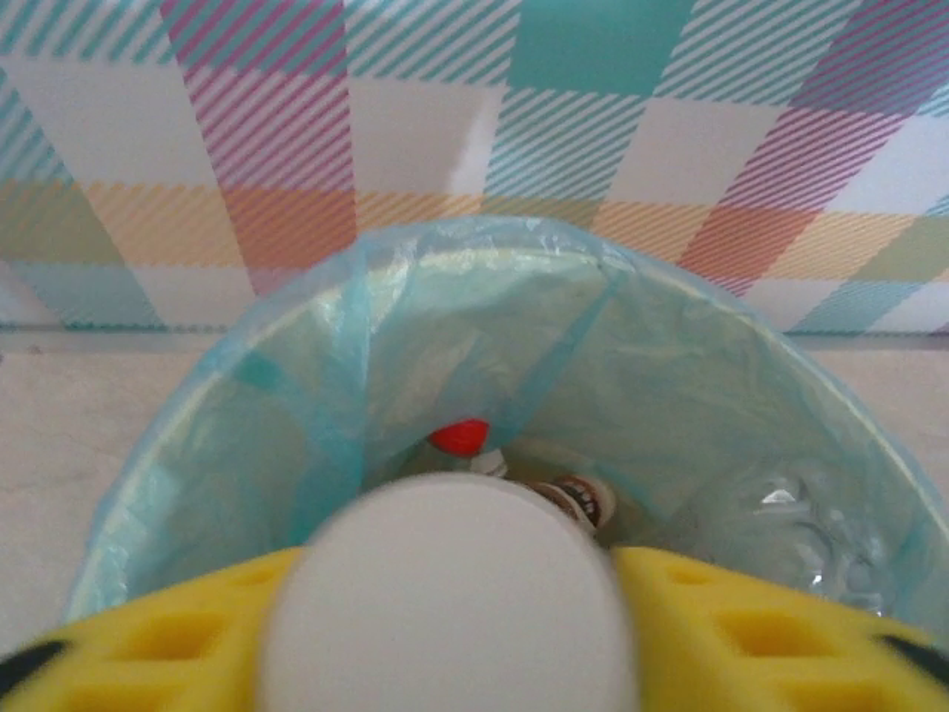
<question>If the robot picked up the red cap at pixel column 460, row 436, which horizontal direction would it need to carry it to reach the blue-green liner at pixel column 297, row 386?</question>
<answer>left</answer>
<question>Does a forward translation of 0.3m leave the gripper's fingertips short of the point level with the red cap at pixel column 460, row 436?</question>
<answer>no</answer>
